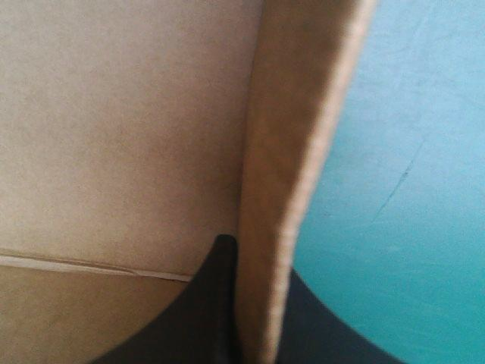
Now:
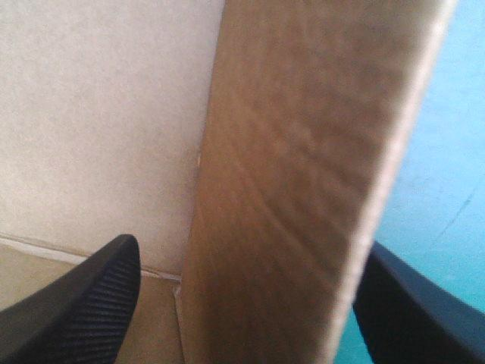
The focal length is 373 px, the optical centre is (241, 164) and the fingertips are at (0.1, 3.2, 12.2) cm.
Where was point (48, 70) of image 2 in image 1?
out of view
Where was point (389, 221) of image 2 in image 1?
[334, 198]
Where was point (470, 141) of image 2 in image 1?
[405, 115]
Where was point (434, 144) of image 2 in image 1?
[370, 119]
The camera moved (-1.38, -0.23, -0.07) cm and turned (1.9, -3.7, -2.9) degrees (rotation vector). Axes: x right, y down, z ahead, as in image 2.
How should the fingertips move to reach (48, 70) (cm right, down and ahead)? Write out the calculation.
Same point in image 1: out of view, so can't triangulate
Estimated depth ≈ 14.8 cm
Right of the camera = (x − centre x) × depth ÷ focal length = (48 − 241) × 14.8 ÷ 373 = -7.7 cm
Down from the camera = (y − centre y) × depth ÷ focal length = (70 − 164) × 14.8 ÷ 373 = -3.7 cm
From the fingertips = (right, down, depth) − fingertips = (-7.7, -3.7, 14.8) − (0.1, 3.2, 12.2) = (-7.8, -6.9, 2.6) cm
Between the fingers? no
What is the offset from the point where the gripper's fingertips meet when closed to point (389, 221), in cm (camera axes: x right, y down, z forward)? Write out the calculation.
Same point in image 1: (334, 198)
Lens distortion: small
Without the rotation = (334, 198) rotated by (-1.9, 3.7, 2.9) degrees = (358, 217)
Disparity in x = 358 − 389 = -31 px
Pixels from centre = 358 − 241 = 117 px
Depth = (focal length × move right − pixels from centre × move ahead) ÷ disparity = (373 × (-1.38) − 117 × (-0.07)) ÷ (-31) = (-514.74 − (-8.19)) ÷ (-31) = -506.55 ÷ (-31) = 16.3 cm
Right of the camera = (x − centre x) × depth ÷ focal length = (389 − 241) × 16.3 ÷ 373 = 6.5 cm
Down from the camera = (y − centre y) × depth ÷ focal length = (221 − 164) × 16.3 ÷ 373 = 2.5 cm
From the fingertips = (right, down, depth) − fingertips = (6.5, 2.5, 16.3) − (0.1, 3.2, 12.2) = (6.4, -0.7, 4.1) cm
Between the fingers? no
